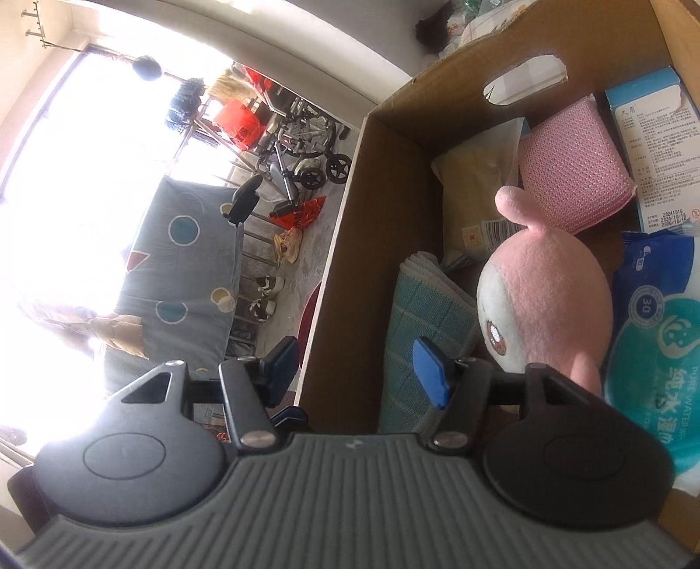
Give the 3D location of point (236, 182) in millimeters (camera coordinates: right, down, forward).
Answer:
(-1001, -717, 2596)

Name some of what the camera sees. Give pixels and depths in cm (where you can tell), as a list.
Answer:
- blue-white carton [652,145]
- pink sponge cloth [573,166]: 19.2 cm
- plush [546,298]: 13.9 cm
- teal cloth [429,315]: 23.8 cm
- box wall [332,306]: 23.8 cm

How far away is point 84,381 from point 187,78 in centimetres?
240.6

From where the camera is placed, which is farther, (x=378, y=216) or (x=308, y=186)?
(x=308, y=186)

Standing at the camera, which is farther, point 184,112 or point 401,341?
point 184,112

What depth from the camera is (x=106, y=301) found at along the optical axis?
1.98 meters

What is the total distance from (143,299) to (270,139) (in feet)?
4.73

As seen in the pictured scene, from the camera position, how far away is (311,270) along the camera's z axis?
1982 mm

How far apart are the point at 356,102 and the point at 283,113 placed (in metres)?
0.46

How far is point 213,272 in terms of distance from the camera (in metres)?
2.31

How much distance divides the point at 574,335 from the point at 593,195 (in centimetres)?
11.2

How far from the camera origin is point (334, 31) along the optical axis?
116.8cm

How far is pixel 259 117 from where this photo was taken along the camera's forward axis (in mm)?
1955

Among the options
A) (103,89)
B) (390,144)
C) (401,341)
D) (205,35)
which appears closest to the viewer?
(401,341)

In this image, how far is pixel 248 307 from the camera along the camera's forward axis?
2.45 m

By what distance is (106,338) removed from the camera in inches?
53.58

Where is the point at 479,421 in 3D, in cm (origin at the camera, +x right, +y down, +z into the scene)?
(2.7, 3.3, 6.2)

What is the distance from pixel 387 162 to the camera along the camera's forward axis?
285 millimetres
